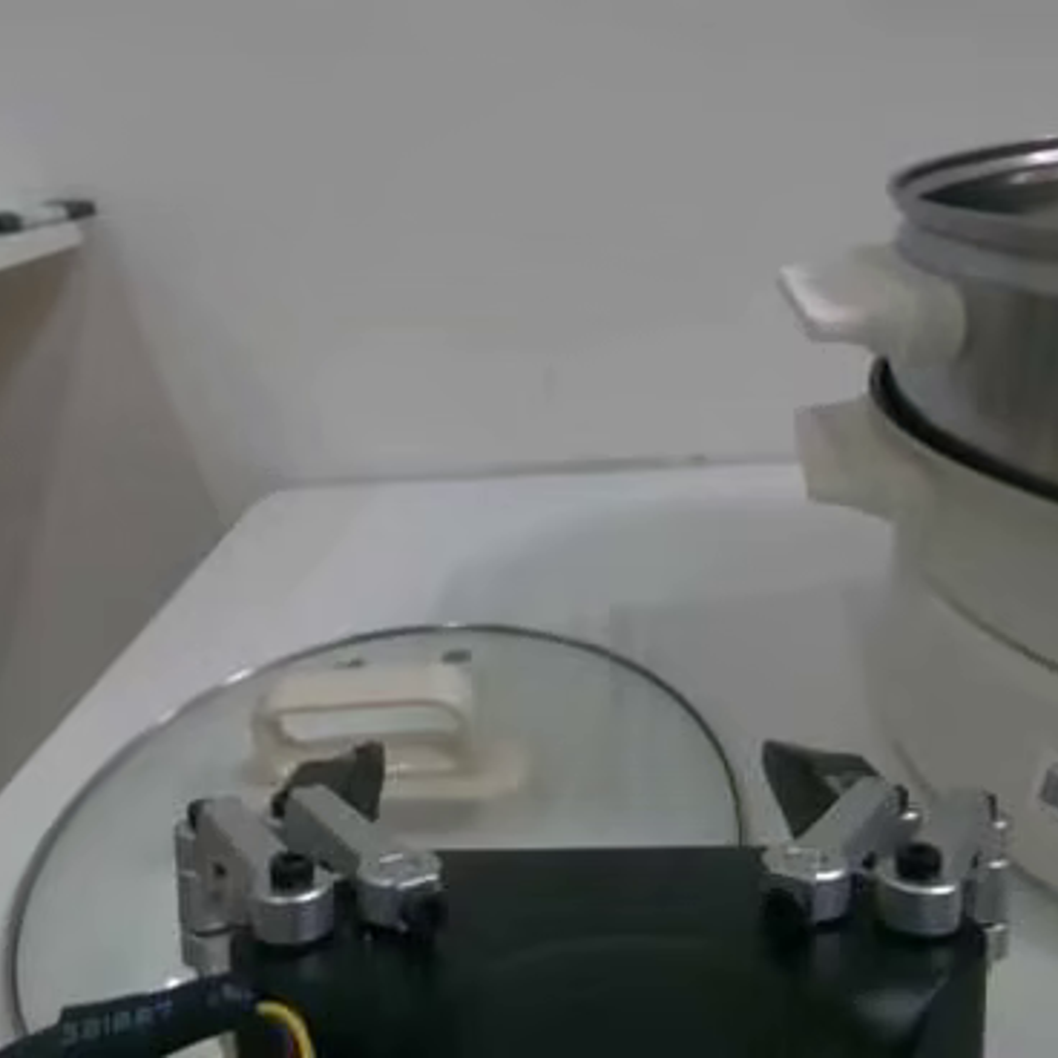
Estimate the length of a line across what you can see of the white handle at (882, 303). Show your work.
Actual size ≈ 5.2 cm
Edge pixels: (789, 303), (961, 303)
Size in pixels = 961 − 789 = 172 px
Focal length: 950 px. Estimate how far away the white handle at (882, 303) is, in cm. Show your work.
Distance = focal length × actual size / size in pixels = 950 × 5.2 / 172 = 28.7 cm
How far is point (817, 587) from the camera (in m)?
0.52
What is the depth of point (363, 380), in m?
0.69
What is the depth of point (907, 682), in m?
0.36
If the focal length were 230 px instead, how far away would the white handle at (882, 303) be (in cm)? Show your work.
Distance = focal length × actual size / size in pixels = 230 × 5.2 / 172 = 7.0 cm
